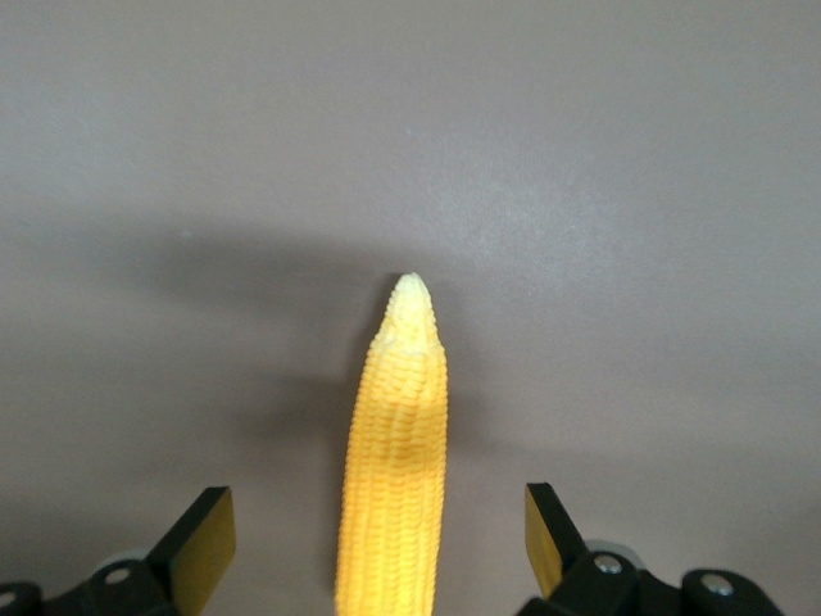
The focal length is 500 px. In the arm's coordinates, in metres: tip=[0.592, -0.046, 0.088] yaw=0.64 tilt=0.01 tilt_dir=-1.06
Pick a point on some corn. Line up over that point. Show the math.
Corn: pixel (394, 465)
Going straight down, the gripper lands at: (386, 444)
Offset right in the image ≈ 0.003 m
Offset up in the image ≈ -0.009 m
Image right, in the arm's axes = (cos(yaw), sin(yaw)) = (cos(0.64), sin(0.64)) = (0.802, 0.597)
Image up, in the arm's axes = (-sin(yaw), cos(yaw)) = (-0.597, 0.802)
Move = offset right * image right + offset up * image up = 0.003 * (0.802, 0.597) + (-0.009) * (-0.597, 0.802) = (0.008, -0.005) m
Target = tip + move = (0.592, -0.046) + (0.008, -0.005) = (0.600, -0.051) m
Length of the move = sqrt(0.008^2 + (-0.005)^2) = 0.009 m
Lined up to begin with (within 0.02 m)? 0.009 < 0.02, so yes
